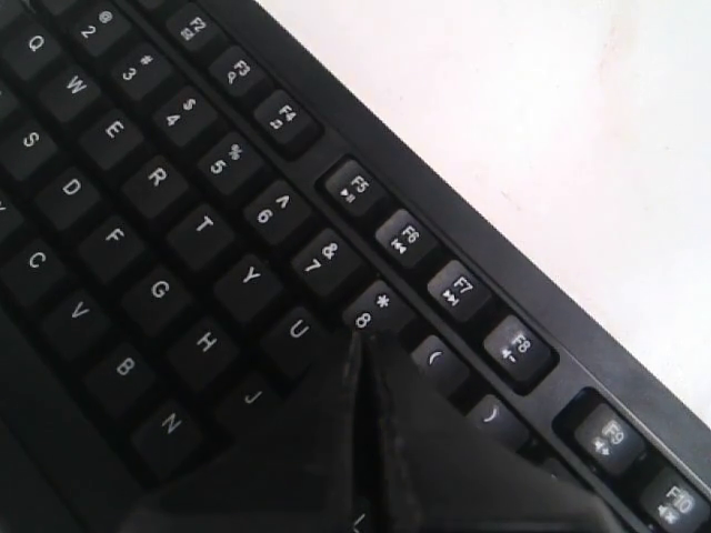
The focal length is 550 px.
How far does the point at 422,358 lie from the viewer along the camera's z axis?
134mm

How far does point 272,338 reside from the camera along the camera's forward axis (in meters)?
0.138

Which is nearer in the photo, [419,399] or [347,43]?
[419,399]

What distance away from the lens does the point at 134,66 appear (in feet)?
0.513

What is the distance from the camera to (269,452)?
68 millimetres

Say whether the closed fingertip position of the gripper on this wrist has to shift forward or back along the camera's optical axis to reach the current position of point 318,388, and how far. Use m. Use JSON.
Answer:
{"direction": "back", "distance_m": 0.032}

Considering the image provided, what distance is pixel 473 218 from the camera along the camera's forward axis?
0.145 m

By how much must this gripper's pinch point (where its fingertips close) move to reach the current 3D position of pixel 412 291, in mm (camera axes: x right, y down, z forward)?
(13, -22, 20)

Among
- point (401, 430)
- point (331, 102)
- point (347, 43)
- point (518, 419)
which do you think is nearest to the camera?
point (401, 430)

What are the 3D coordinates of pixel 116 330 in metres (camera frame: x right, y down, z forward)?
(-0.061, 0.022, 0.141)

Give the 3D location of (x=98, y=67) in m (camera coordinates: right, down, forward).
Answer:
(-0.073, -0.051, 0.158)

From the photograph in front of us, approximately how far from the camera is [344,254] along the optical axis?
5.58 inches

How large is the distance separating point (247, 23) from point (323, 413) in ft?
0.400

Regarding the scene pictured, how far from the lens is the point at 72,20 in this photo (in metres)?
0.161

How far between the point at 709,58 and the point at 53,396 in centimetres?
21.7

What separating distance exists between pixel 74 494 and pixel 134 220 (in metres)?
0.069

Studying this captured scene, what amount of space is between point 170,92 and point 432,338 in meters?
0.099

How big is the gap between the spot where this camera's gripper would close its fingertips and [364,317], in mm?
23

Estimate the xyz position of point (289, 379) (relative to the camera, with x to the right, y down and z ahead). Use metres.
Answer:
(-0.016, 0.034, 0.136)

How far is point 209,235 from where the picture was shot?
0.475 feet

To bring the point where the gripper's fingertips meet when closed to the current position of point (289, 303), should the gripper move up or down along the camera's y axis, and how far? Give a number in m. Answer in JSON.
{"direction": "up", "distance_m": 0.018}

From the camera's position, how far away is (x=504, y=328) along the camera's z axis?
135 mm

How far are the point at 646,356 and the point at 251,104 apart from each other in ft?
0.433

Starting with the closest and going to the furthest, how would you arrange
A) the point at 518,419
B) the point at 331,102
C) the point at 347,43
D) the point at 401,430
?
the point at 401,430
the point at 518,419
the point at 331,102
the point at 347,43

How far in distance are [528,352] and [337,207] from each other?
60 mm

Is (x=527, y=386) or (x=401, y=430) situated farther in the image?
(x=527, y=386)
